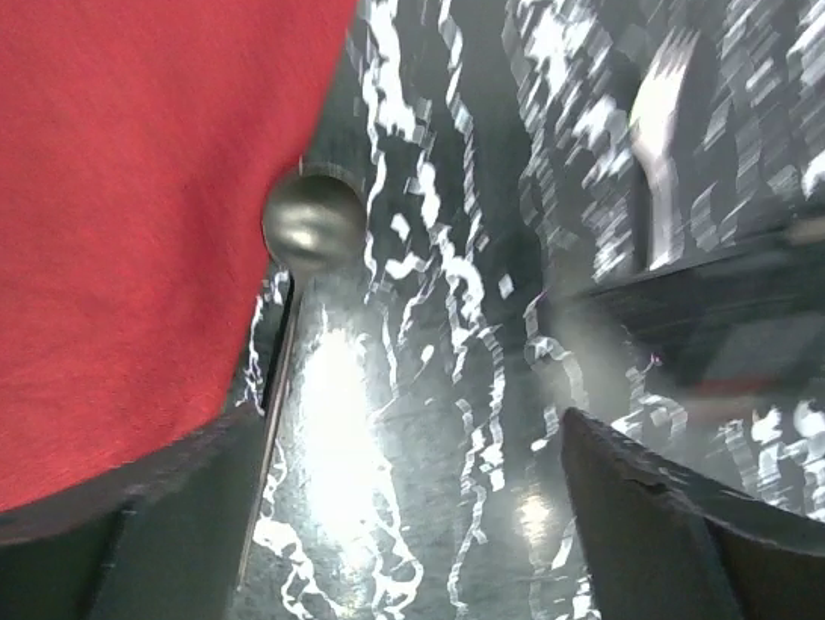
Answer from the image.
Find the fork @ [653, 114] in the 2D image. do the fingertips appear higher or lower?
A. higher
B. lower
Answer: B.
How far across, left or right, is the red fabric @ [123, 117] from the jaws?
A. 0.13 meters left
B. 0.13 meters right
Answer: A.
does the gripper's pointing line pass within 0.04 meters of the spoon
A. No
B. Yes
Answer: A.
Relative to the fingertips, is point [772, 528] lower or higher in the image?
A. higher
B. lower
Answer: B.
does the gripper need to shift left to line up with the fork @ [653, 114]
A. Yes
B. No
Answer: B.
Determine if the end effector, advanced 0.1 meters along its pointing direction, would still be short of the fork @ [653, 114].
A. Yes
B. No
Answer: A.
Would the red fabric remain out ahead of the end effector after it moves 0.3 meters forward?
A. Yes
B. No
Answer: B.
